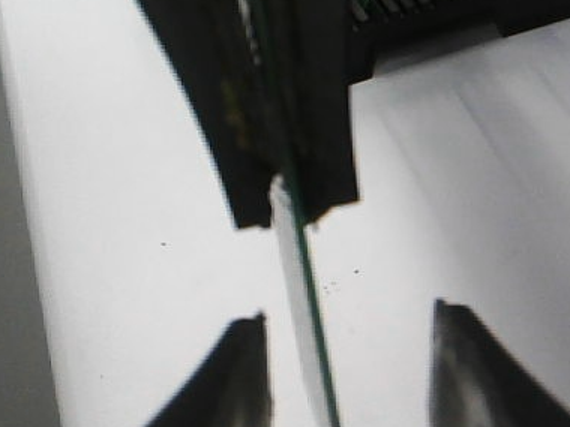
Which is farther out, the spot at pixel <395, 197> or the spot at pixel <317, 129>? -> the spot at pixel <395, 197>
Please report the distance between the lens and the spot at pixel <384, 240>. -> 36.0 centimetres
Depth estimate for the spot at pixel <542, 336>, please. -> 32.6 centimetres
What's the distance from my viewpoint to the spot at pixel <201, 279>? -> 35.5 centimetres
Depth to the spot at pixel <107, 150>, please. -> 40.3 centimetres
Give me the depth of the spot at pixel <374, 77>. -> 42.0 centimetres
